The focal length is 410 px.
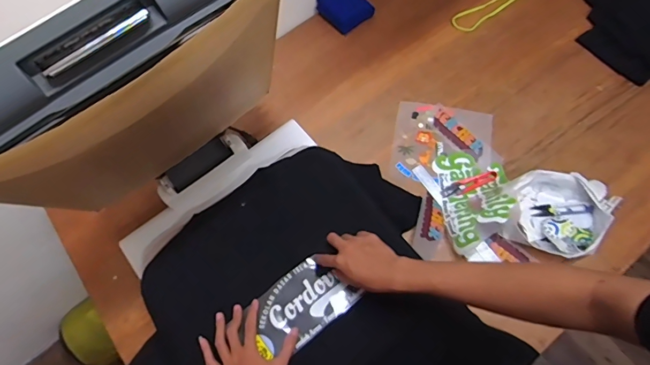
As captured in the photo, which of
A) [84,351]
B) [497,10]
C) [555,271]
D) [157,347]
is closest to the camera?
[555,271]

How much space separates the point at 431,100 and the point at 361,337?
1.784ft

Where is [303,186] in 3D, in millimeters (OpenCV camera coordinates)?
(-41, 8, 781)

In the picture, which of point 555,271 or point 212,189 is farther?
point 212,189

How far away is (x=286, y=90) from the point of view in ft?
3.260

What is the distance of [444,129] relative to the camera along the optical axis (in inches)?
36.35

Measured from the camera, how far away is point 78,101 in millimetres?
393

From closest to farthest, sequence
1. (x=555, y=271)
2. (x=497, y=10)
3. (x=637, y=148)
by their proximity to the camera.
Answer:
(x=555, y=271), (x=637, y=148), (x=497, y=10)

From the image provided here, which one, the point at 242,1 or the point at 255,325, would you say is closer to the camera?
the point at 242,1

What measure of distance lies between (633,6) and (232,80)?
1003mm

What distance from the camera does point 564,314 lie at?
1.580ft

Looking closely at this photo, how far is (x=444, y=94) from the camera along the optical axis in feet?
3.139

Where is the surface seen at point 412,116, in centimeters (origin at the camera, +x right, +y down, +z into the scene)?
(19.8, -15.1, 94.0)

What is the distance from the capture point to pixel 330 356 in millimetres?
750

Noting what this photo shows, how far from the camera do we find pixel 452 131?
91.9 centimetres

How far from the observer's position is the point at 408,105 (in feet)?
3.124

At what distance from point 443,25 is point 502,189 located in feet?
1.483

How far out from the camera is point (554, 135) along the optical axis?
3.020 feet

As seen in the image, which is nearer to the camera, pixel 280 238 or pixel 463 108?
pixel 280 238

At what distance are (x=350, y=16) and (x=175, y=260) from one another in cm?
70.2

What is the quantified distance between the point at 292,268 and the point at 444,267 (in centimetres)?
27.7

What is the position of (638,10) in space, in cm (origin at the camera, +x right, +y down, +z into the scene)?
(77.1, -42.2, 101.6)

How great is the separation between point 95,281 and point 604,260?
3.287ft
